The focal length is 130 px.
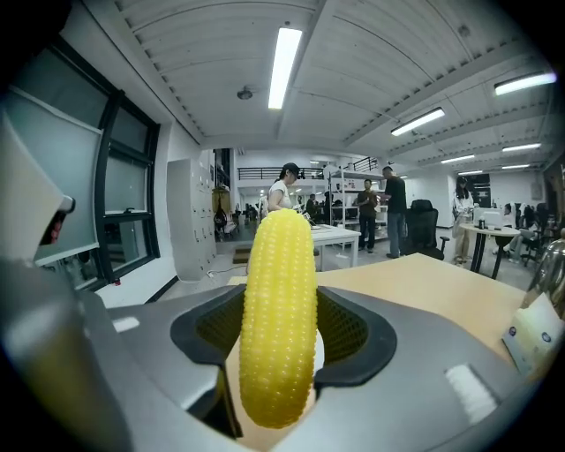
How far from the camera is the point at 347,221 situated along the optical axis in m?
3.046

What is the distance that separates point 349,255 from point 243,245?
233.6 cm

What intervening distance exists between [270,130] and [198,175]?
1.885m

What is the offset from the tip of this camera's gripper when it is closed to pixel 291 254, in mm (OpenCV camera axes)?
(12, -29, -15)

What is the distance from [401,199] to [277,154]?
4397 mm

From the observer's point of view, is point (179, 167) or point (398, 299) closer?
point (398, 299)

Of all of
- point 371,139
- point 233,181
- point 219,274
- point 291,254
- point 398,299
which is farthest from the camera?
point 233,181

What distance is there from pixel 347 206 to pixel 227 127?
3.190 m

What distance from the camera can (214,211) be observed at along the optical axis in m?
3.134

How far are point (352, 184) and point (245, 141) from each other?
2.727m

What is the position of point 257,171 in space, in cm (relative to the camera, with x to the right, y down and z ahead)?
(-103.5, -186.5, 485.6)

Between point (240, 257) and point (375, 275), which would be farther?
point (240, 257)

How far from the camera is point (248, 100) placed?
168.9 cm

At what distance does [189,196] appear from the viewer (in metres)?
1.624

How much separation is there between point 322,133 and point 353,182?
140.8cm

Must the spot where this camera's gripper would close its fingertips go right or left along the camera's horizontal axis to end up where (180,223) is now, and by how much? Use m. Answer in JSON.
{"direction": "left", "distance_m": 1.489}

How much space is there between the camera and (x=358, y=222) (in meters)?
3.032

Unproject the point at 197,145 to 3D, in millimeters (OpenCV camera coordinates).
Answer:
(-1998, -1727, 2492)

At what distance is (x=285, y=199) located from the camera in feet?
4.360

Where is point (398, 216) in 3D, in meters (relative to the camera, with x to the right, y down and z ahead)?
(1.954, -0.063, 1.869)

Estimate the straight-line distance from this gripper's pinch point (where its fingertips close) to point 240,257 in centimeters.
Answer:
263.0

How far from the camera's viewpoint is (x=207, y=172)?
2.176 m

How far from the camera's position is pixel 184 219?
1637 mm

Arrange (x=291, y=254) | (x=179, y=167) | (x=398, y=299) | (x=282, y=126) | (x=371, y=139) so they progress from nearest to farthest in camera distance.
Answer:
(x=291, y=254)
(x=398, y=299)
(x=179, y=167)
(x=282, y=126)
(x=371, y=139)

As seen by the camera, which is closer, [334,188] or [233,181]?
[334,188]

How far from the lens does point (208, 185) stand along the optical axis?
2.292 m

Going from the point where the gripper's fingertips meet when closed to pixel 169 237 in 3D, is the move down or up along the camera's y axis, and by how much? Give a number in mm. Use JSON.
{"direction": "down", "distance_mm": 206}
